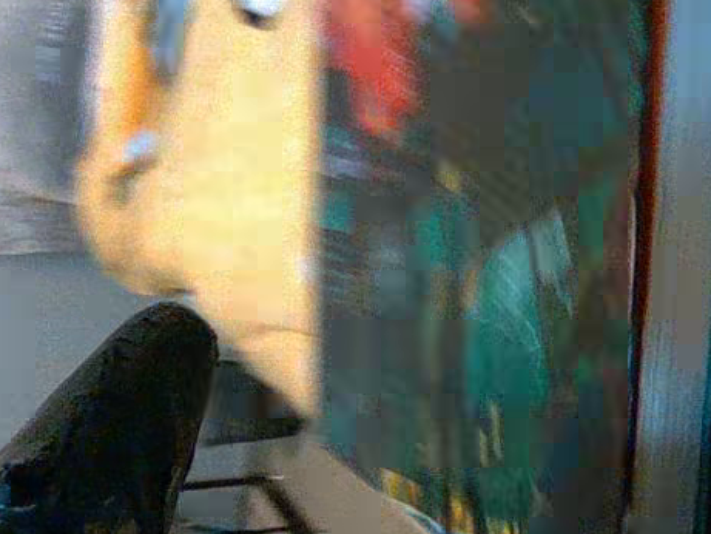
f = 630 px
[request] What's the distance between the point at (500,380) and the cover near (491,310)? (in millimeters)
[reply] 11 millimeters
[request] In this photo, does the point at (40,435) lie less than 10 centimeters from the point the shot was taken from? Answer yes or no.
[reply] yes
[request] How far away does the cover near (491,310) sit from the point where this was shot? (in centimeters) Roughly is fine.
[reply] 10 centimeters
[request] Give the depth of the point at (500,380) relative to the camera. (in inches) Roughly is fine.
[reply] 4 inches
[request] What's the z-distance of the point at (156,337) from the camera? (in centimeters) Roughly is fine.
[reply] 9 centimeters
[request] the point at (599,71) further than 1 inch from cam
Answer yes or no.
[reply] yes
